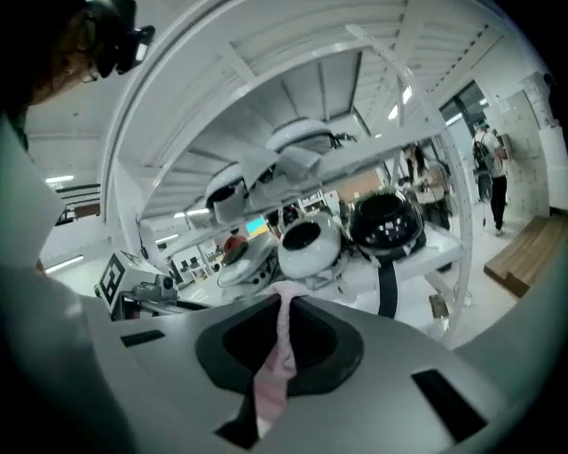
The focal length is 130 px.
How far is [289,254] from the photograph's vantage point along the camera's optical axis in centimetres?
52.3

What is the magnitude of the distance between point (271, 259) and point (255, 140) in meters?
0.747

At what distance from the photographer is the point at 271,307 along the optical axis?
0.291 feet

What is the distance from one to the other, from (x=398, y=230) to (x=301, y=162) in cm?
39.1

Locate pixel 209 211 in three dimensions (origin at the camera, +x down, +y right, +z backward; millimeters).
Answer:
(-67, -293, -479)

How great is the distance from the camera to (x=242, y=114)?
0.504 metres

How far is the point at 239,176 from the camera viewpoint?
0.497 metres

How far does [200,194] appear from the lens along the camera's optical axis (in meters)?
1.181

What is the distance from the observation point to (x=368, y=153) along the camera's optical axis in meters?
0.313

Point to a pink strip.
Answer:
[276,363]

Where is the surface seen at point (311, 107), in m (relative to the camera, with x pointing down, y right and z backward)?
(-0.692, 0.142, -0.613)

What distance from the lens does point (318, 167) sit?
0.361 meters

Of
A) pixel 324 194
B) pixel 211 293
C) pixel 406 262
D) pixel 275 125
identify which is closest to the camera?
pixel 406 262

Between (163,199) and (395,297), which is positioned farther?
(163,199)

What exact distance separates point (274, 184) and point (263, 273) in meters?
0.442

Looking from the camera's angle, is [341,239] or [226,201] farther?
[341,239]

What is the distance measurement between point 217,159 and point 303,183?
72.7cm

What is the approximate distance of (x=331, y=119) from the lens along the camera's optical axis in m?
0.776
